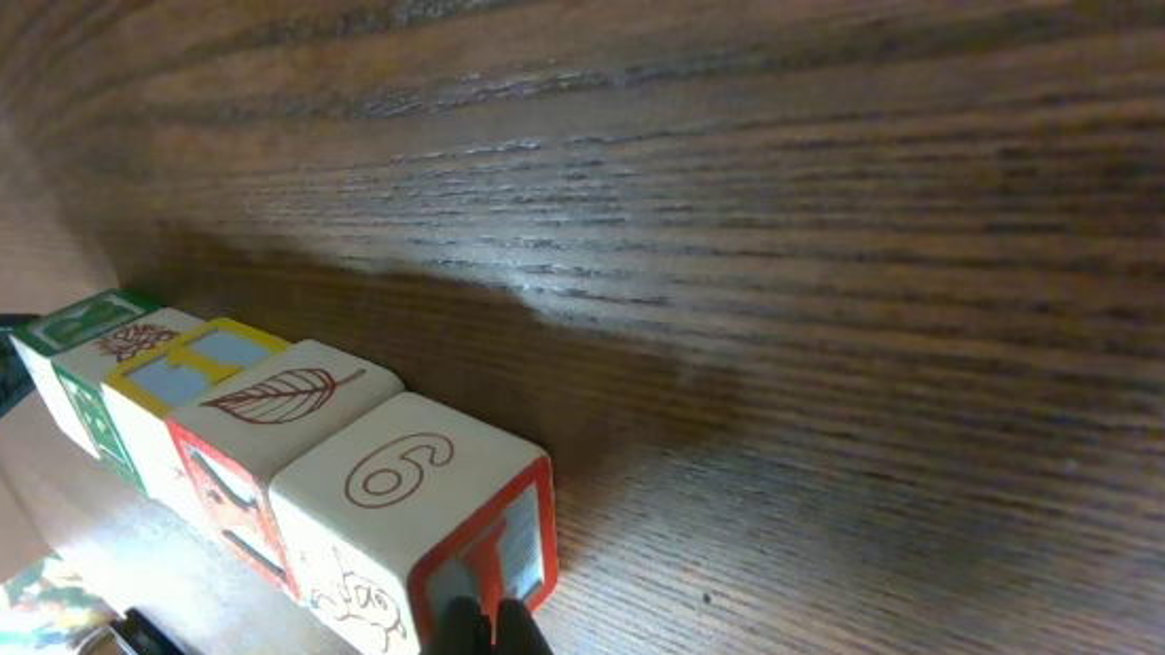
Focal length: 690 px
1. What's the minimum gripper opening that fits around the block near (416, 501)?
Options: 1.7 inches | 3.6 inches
1.7 inches
